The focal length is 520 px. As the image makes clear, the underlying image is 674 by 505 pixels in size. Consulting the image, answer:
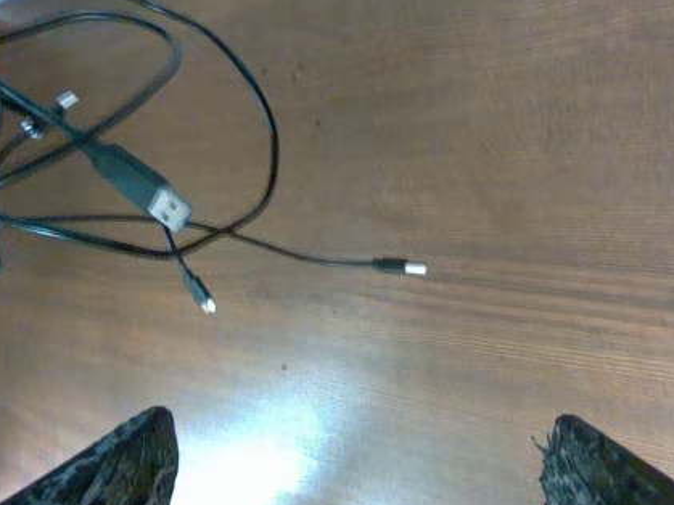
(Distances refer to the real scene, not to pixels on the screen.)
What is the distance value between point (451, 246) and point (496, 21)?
0.157 m

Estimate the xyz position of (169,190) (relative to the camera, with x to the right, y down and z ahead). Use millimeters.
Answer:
(-61, -23, 196)

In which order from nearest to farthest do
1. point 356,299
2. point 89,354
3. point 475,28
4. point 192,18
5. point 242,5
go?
1. point 475,28
2. point 356,299
3. point 242,5
4. point 192,18
5. point 89,354

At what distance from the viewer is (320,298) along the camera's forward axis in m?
0.442

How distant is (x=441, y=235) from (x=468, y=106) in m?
0.092

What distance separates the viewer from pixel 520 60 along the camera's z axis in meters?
0.335

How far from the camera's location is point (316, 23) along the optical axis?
44.5 centimetres

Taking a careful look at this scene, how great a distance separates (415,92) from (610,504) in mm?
350

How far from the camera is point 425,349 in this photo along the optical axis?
0.381 m

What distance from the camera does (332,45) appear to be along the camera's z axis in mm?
433

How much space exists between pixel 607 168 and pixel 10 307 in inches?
33.68

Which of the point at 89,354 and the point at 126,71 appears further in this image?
the point at 89,354

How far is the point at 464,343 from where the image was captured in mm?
362

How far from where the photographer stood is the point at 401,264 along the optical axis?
39.3 cm

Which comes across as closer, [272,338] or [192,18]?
[272,338]

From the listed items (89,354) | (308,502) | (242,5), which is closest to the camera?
(308,502)

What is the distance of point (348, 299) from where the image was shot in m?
0.425

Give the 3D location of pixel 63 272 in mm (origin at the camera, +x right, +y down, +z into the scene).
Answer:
(-367, 27, 722)

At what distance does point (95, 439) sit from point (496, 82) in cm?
63.0

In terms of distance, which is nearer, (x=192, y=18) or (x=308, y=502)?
(x=308, y=502)

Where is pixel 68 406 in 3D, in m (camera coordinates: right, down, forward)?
(-0.357, 0.205, 0.716)

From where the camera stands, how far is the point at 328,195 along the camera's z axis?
17.18 inches

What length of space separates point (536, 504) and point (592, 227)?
18.1 cm
